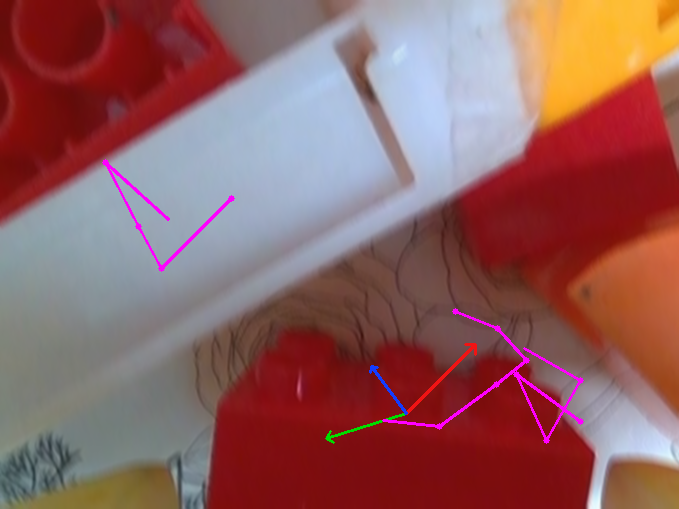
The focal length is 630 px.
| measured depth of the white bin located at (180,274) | 0.076m |
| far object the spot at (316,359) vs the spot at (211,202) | the spot at (316,359) |
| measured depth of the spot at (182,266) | 0.075m |
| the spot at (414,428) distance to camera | 0.081m |
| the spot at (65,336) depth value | 0.076m |
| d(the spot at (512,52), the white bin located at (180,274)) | 0.045m |
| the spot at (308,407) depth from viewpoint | 0.084m |
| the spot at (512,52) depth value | 0.065m |
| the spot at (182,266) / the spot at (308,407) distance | 0.025m |
